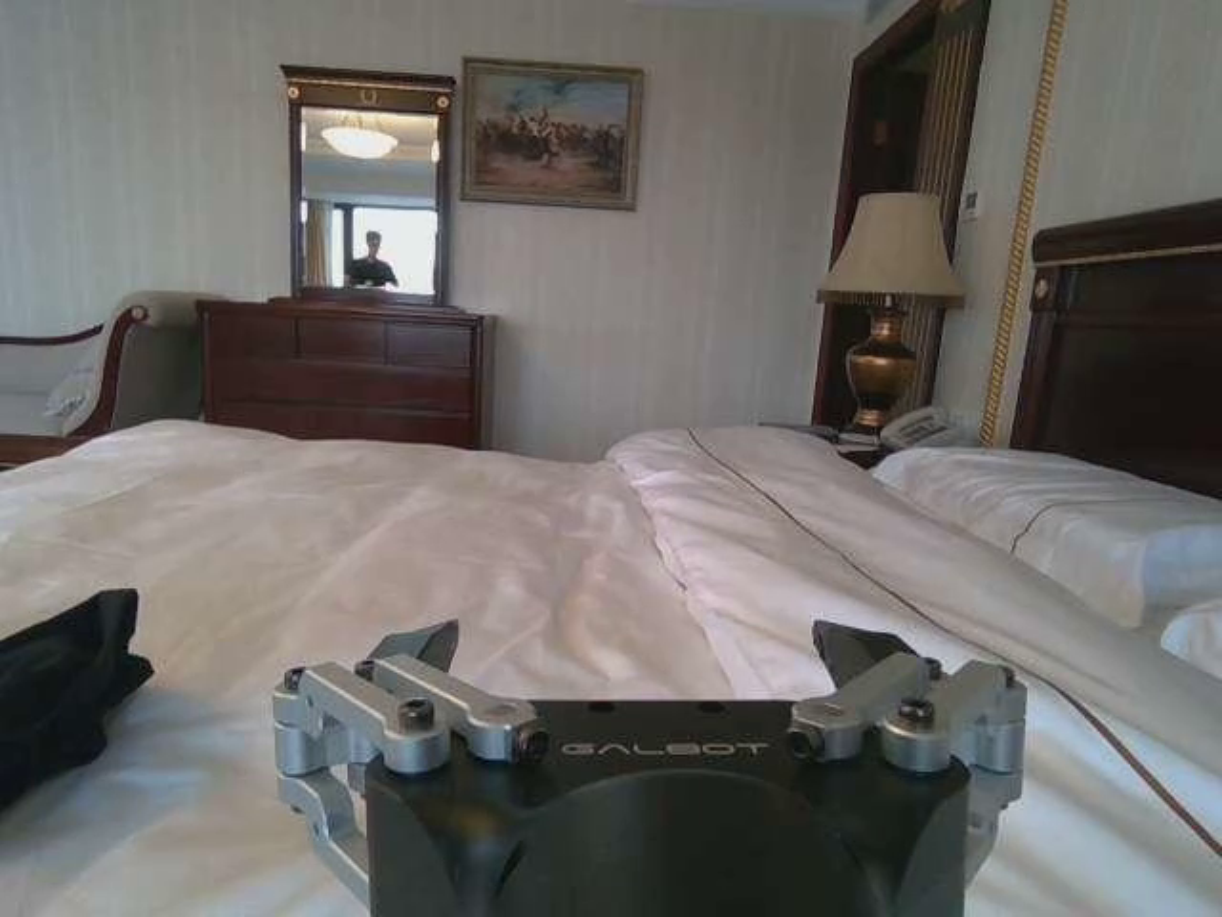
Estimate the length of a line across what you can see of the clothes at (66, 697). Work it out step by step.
Physical span ~ 10.3 cm
Opposite edges: (31, 627), (96, 757)
Span in the image = sqrt((96 - 31)**2 + (757 - 627)**2) = 145 px
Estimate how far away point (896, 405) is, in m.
2.37
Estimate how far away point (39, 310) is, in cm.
344.4
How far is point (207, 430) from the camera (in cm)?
155.8
